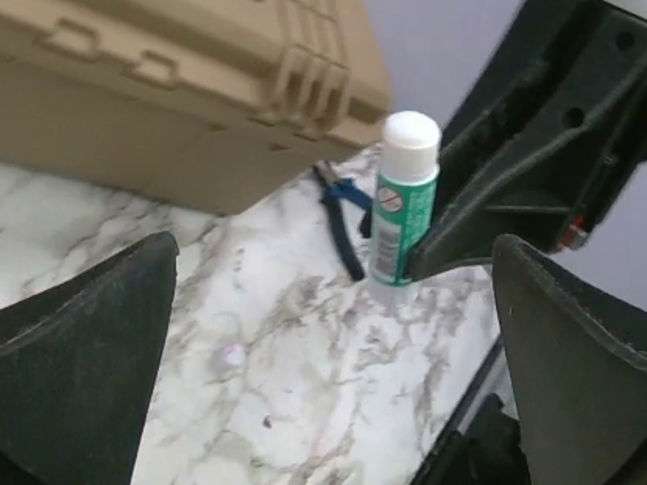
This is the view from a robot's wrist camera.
Q1. side-to-side offset of the glue stick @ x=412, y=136 from fingertips
[inches] Round it.
A1. right by 1

Q2. In gripper-forward terms, how far away is the glue stick from the tips? [inches] Round it. Number only.
A2. 2

